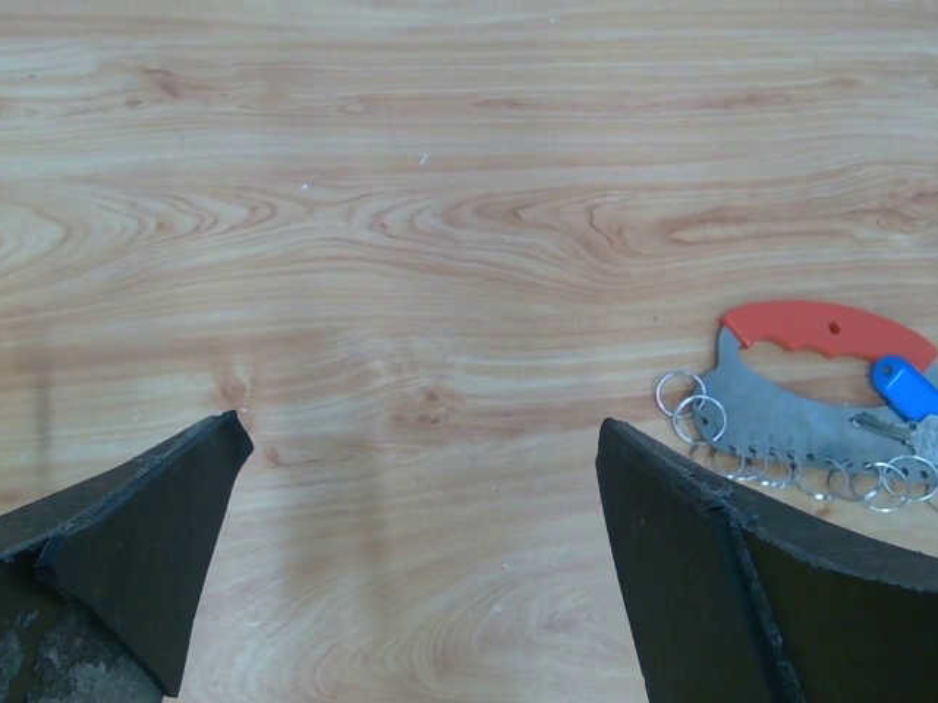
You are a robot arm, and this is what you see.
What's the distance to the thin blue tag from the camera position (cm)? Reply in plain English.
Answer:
Somewhere near 31.4 cm.
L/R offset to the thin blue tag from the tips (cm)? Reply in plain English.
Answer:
Roughly 24.9 cm to the right.
